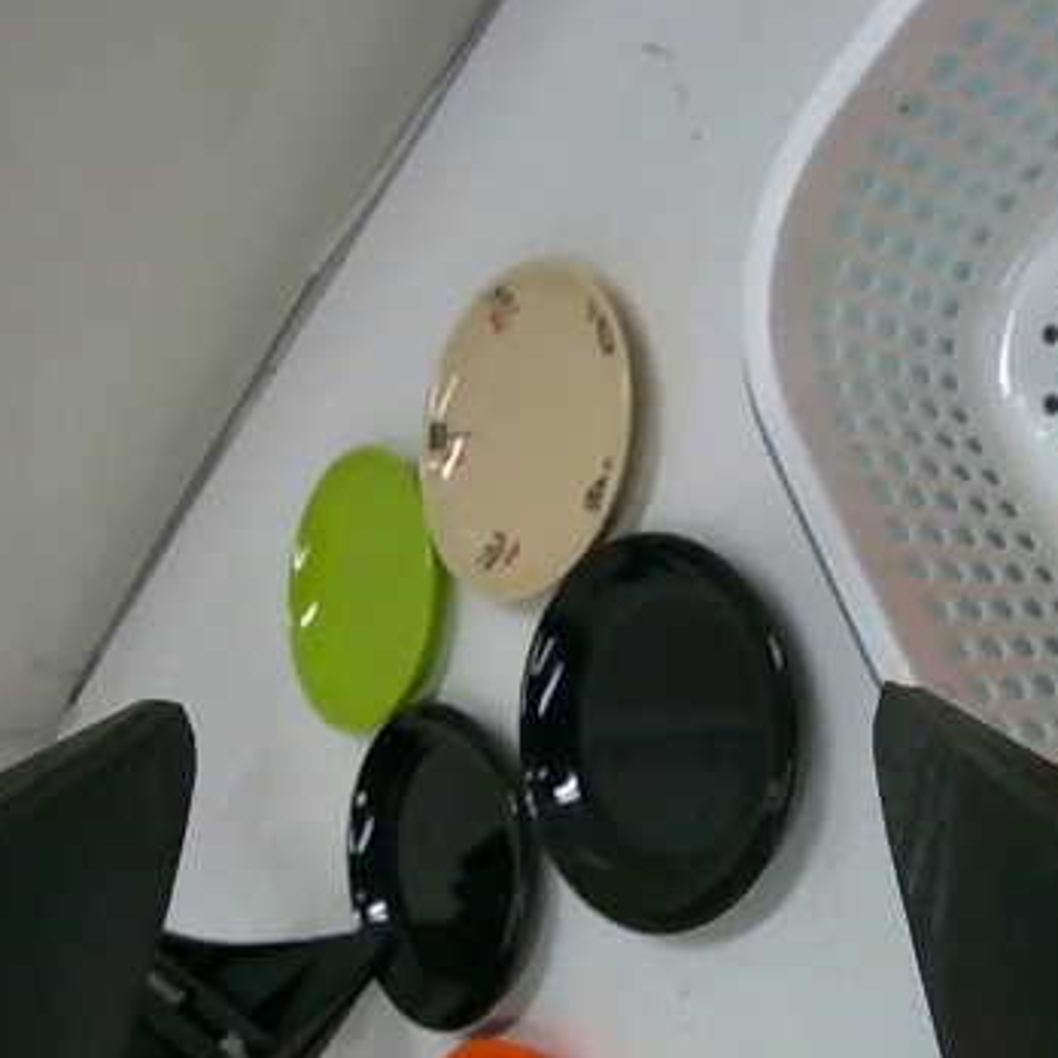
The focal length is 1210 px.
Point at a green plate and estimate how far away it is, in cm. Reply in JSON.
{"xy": [369, 585], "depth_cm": 63.6}
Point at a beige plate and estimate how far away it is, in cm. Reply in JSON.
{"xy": [524, 448], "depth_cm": 54.3}
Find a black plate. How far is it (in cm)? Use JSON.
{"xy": [661, 712], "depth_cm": 46.1}
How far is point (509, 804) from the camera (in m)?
0.515
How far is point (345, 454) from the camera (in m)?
0.653
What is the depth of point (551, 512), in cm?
52.5
